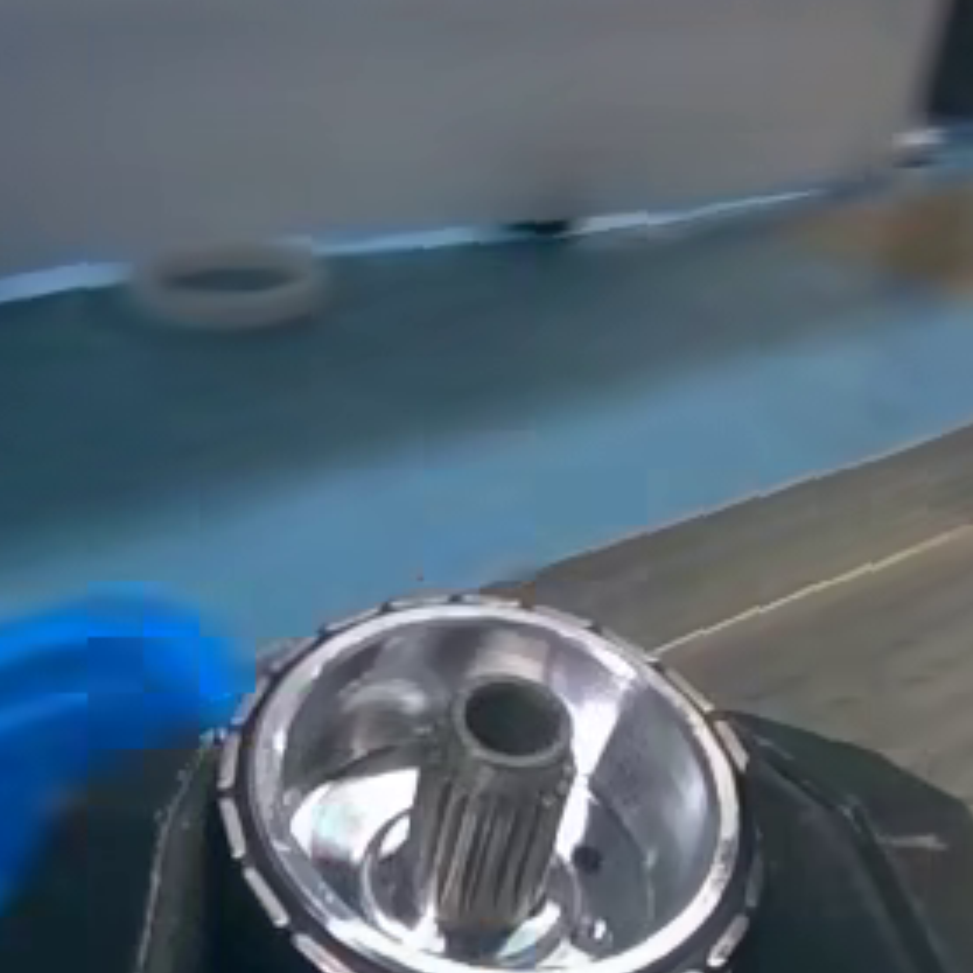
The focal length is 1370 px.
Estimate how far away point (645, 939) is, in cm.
8.9
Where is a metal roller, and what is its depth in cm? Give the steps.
Pixel: (477, 810)
Opposite edges: (228, 893), (752, 879)
Apparent size = √((752 - 228)² + (893 - 879)²) = 524 px
Actual size ≈ 3.4 cm
Distance from the camera = focal length × actual size / apparent size = 1370 × 3.4 / 524 = 8.9 cm
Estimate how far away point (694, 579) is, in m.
0.393
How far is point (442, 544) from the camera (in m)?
0.442
